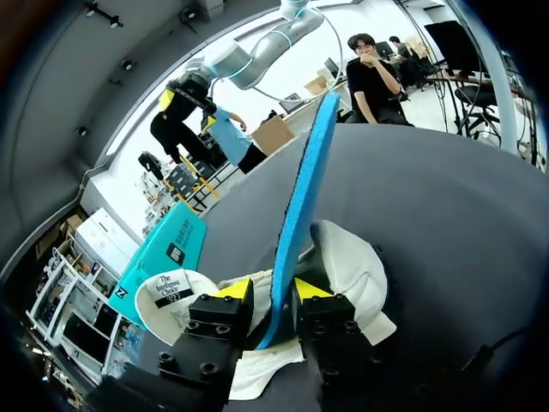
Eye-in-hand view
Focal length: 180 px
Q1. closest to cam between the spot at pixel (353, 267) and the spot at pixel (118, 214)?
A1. The spot at pixel (353, 267)

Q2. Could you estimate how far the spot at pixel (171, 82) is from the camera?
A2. 24.5 cm

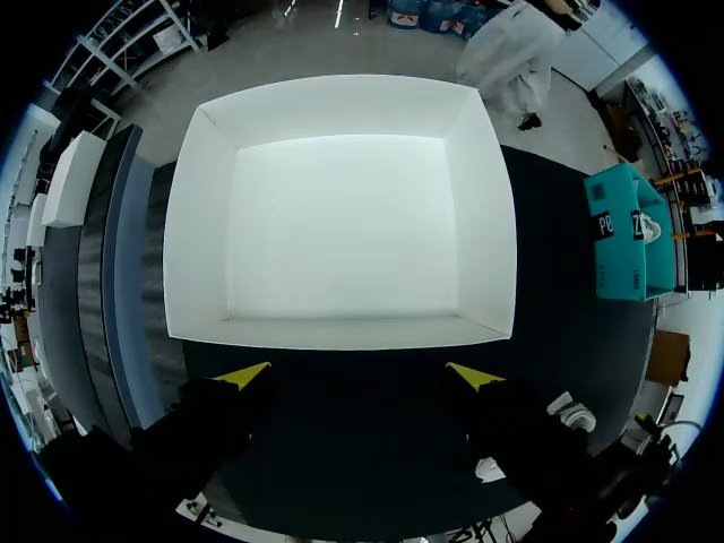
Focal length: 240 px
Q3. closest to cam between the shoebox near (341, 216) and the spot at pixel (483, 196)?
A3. The spot at pixel (483, 196)

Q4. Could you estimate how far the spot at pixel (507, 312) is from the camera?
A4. 21.3 cm

